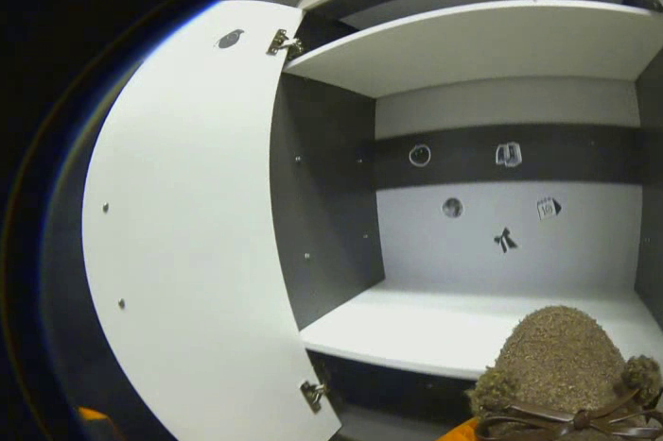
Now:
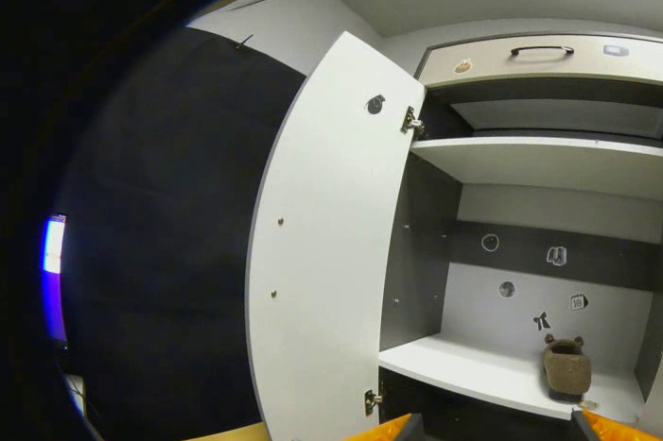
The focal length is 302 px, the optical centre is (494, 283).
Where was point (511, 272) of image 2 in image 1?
[454, 185]
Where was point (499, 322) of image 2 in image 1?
[453, 250]
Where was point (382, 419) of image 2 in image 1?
[341, 413]
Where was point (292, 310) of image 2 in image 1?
[154, 315]
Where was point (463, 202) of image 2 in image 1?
[379, 119]
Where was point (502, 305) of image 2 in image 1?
[451, 228]
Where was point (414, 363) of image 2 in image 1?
[353, 337]
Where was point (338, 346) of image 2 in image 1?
[240, 340]
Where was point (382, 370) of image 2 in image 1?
[312, 354]
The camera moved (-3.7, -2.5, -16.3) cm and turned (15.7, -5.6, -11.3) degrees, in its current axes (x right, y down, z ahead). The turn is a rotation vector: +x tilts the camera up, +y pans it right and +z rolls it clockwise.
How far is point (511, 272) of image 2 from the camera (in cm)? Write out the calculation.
Match in image 1: (454, 185)
Lens distortion: too large to triangulate
Depth ~ 73.6 cm
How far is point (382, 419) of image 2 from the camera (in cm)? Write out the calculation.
Match in image 1: (341, 413)
Lens distortion: too large to triangulate
Depth ~ 53.3 cm
